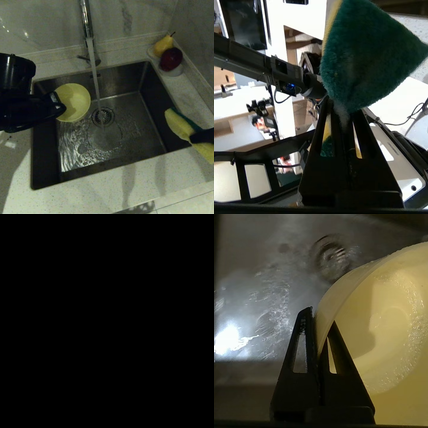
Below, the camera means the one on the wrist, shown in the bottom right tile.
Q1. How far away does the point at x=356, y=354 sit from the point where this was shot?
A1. roughly 16.7 cm

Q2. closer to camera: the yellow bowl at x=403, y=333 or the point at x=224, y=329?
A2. the yellow bowl at x=403, y=333

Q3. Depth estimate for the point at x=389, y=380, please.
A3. roughly 16.9 cm

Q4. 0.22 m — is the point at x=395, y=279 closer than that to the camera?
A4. yes

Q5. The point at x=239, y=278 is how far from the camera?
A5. roughly 35.1 cm

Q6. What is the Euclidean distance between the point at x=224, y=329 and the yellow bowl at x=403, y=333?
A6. roughly 31.4 cm

